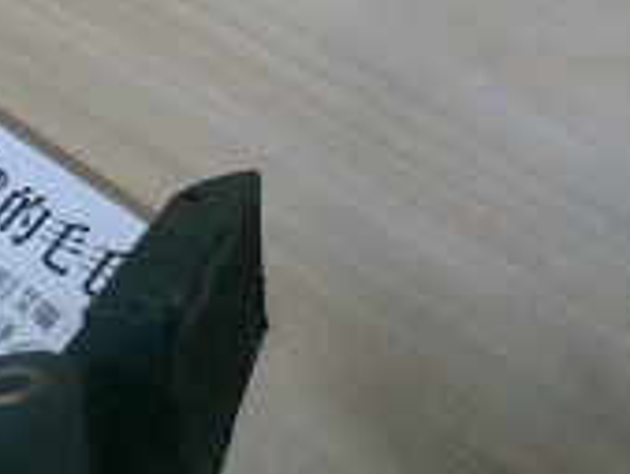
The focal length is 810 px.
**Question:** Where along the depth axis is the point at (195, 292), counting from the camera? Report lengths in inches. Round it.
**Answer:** 3 inches

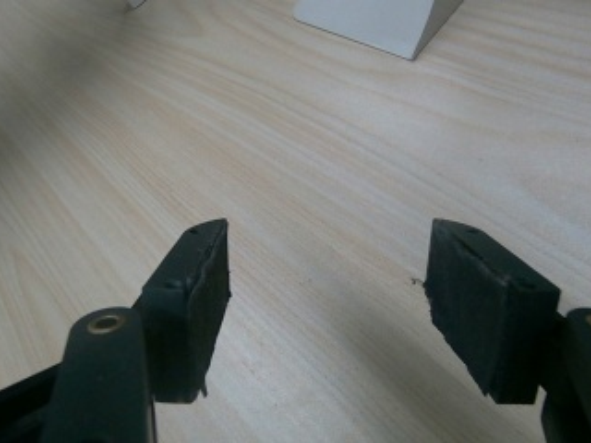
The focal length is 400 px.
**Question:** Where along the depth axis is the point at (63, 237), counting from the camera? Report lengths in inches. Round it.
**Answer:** 9 inches

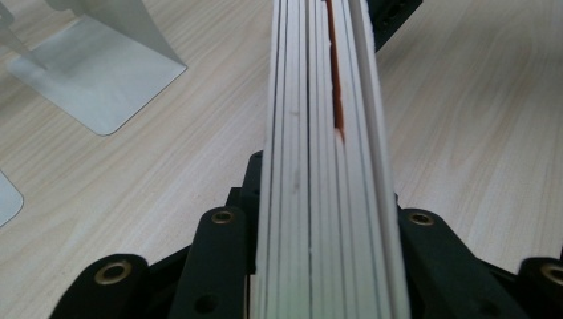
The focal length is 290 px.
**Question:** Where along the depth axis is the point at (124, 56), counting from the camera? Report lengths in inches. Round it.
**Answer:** 10 inches

